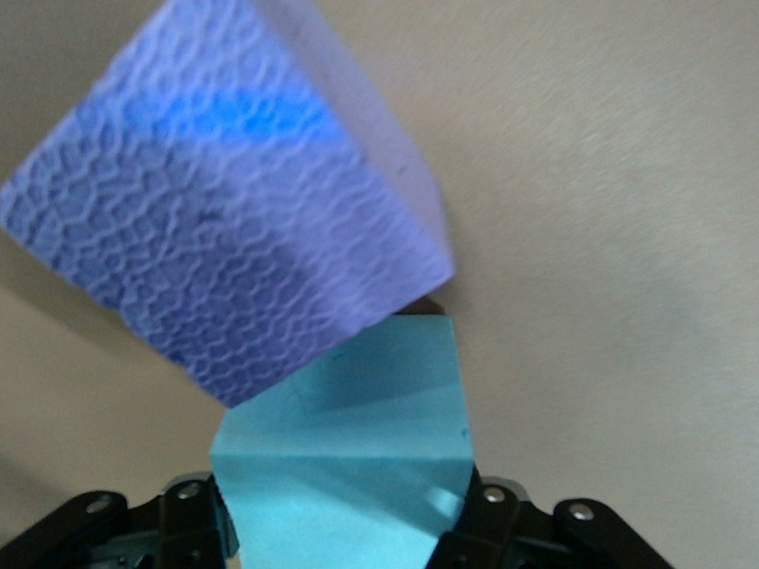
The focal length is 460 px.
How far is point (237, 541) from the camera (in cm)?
12.5
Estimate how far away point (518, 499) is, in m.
0.111
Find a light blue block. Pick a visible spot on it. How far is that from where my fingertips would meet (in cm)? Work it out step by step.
Where the fingertips would meet: pixel (354, 463), depth ≈ 16.4 cm
Light blue block: pixel (344, 467), depth ≈ 10.9 cm
Ahead = object depth − fingertip depth = 10.9 − 16.4 = -5.5 cm
Right of the fingertips ≈ 0.1 cm
Down from the fingertips ≈ -2.0 cm
Total distance = √(ahead² + right² + down²) = √((-5.5)² + 0.1² + (-2.0)²) = 5.9 cm
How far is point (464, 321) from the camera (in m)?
0.157
